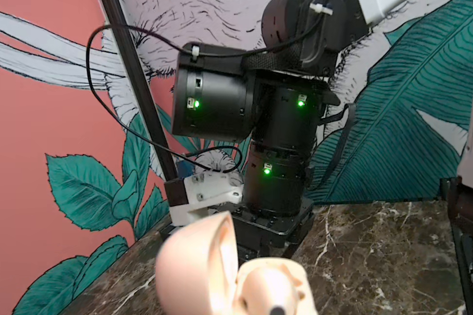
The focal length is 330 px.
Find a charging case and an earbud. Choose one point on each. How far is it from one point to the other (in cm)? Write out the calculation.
Charging case: pixel (200, 280), depth ~ 7.8 cm
Earbud: pixel (268, 292), depth ~ 7.2 cm
Gap across the image ~ 1.6 cm
Depth gap = 7.8 - 7.2 = 0.6 cm
Distance = sqrt(gap across the image**2 + depth gap**2) = sqrt(1.6**2 + 0.6**2) = 1.7 cm
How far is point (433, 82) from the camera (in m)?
0.664
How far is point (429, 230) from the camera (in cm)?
59.3
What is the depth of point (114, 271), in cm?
72.8
